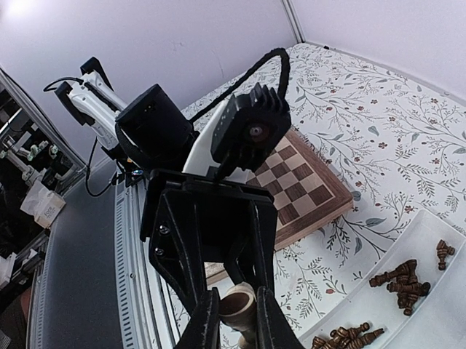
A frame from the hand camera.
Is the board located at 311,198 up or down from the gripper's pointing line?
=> down
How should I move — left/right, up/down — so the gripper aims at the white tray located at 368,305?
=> 17.0 cm to the right and 17.3 cm down
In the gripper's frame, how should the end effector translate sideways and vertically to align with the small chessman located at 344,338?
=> 12.9 cm to the right and 18.8 cm down
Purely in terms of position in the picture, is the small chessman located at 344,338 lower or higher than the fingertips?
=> lower
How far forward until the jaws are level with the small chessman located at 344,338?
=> 6.1 cm
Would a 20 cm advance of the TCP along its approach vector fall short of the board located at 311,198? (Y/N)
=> Y
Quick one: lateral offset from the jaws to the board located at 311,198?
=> 12.0 cm to the right
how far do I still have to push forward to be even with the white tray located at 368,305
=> 9.5 cm
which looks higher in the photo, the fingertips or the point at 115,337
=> the fingertips
